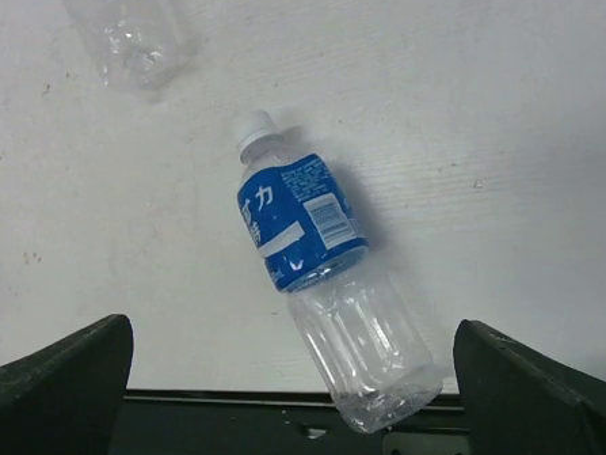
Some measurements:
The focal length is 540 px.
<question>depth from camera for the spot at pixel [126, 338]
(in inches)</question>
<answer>5.8 in</answer>
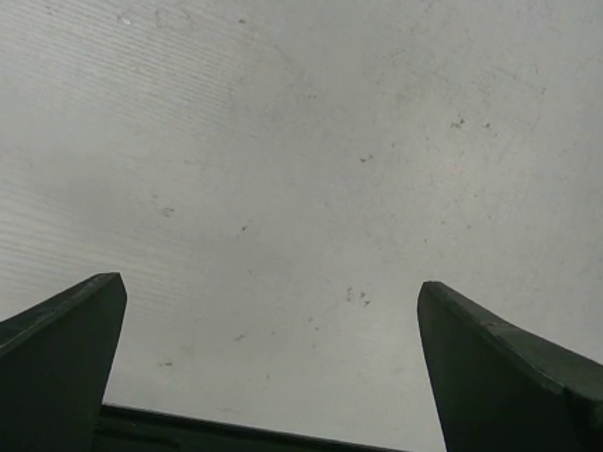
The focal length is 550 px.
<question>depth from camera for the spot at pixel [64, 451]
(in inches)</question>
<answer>4.3 in</answer>
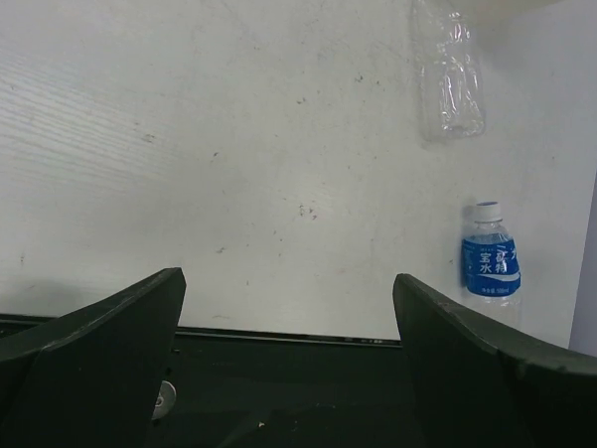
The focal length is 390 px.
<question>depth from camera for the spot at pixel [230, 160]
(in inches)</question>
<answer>13.0 in</answer>
